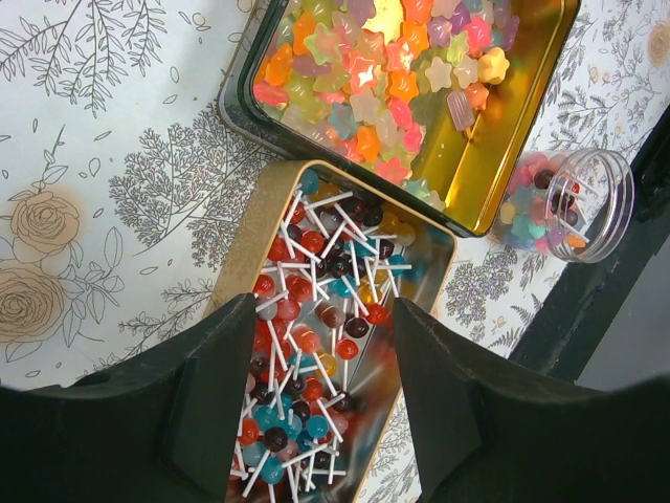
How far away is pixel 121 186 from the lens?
0.201m

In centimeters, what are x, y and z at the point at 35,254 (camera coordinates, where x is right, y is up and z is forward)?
(-13.6, 0.1, 18.9)

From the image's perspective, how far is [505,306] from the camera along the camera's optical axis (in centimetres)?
35.8

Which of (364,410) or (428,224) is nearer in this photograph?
(428,224)

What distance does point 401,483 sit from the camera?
0.338 m

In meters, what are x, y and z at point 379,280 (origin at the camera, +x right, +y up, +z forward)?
(0.035, -0.016, 0.271)

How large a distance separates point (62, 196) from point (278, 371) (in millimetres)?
148

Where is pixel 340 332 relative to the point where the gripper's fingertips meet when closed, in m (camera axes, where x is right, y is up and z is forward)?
(0.011, -0.033, 0.124)

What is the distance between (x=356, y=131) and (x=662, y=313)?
1.673 ft

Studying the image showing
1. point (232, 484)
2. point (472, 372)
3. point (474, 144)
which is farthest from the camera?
point (474, 144)

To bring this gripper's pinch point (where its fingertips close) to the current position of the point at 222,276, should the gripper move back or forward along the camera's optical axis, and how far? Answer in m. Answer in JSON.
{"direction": "forward", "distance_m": 0.083}

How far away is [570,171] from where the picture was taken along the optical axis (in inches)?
11.26

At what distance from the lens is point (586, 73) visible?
0.353 metres

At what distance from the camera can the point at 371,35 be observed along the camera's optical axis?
23.5 centimetres

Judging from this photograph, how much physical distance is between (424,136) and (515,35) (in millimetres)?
99

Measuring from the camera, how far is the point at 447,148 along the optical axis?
28.7 cm

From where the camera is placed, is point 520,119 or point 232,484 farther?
point 520,119

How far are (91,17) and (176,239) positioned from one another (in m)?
0.108

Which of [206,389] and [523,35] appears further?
[523,35]

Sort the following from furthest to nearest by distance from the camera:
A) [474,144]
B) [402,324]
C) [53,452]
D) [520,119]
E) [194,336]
[474,144], [520,119], [402,324], [194,336], [53,452]

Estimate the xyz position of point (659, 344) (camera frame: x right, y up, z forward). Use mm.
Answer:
(430, -115, 524)

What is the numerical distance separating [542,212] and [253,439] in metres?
0.245

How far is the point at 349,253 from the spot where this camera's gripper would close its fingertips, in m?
0.110

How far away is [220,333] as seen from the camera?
0.345ft

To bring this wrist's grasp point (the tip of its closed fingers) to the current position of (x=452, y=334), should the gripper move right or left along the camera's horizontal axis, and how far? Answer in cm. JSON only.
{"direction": "right", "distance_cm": 3.4}

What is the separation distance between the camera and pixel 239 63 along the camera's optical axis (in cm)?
21.6

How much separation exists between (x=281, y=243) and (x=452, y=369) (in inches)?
6.17
